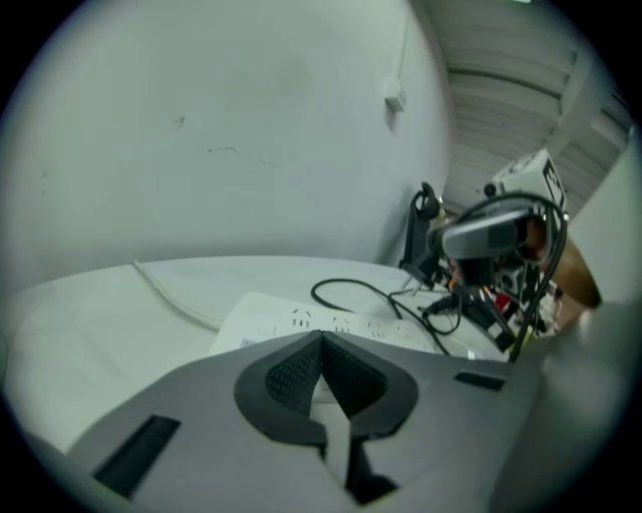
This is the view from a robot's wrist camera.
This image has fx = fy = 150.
farthest of the spot at (212, 142) and the spot at (387, 252)	The spot at (387, 252)
more distant of the spot at (255, 316) / the spot at (275, 258)	The spot at (275, 258)
the spot at (312, 215) camera distance	388 millimeters
deeper object, the spot at (425, 276) vs the spot at (214, 309)	The spot at (214, 309)
measured distance the spot at (275, 258) to the spot at (312, 215)	152 millimeters
est. distance the spot at (255, 316) to the spot at (425, 276)	159 millimeters
